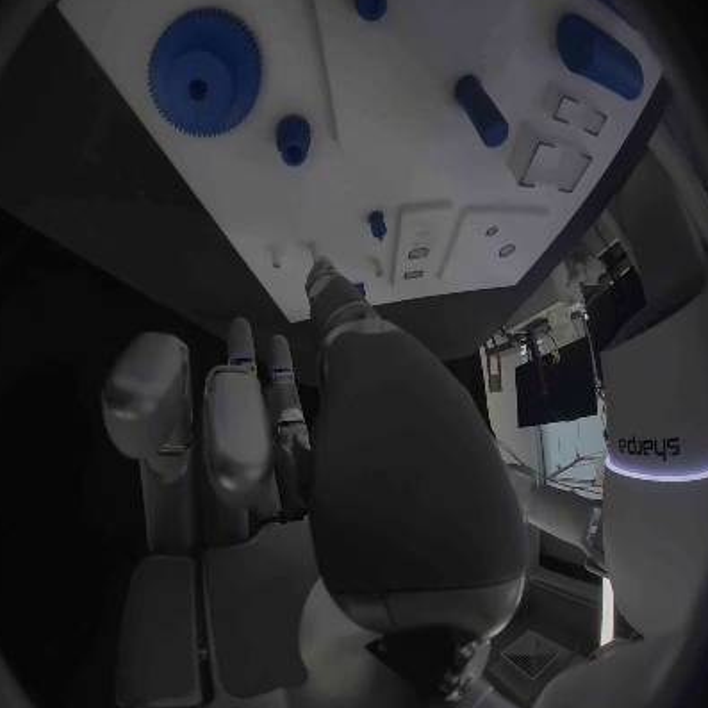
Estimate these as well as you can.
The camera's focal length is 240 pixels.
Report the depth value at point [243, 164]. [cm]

14.0

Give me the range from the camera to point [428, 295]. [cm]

35.6

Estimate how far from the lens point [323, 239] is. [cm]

22.8

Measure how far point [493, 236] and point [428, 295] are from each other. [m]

0.131

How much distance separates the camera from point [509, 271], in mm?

310

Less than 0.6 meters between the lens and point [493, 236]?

yes

